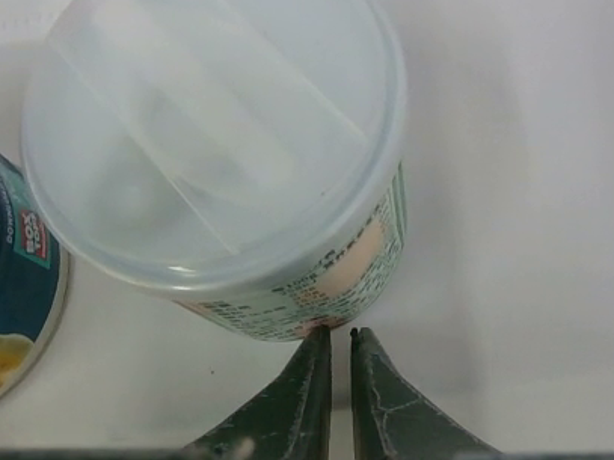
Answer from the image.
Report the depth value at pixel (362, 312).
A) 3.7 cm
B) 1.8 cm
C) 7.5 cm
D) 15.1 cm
D
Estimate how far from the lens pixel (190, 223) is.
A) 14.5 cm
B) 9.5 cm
B
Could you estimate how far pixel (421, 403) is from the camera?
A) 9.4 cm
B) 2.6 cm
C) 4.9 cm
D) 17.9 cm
A
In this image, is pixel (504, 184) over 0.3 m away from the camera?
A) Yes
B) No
B
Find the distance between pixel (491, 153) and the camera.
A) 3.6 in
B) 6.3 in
B
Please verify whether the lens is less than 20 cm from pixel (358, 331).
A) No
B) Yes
B
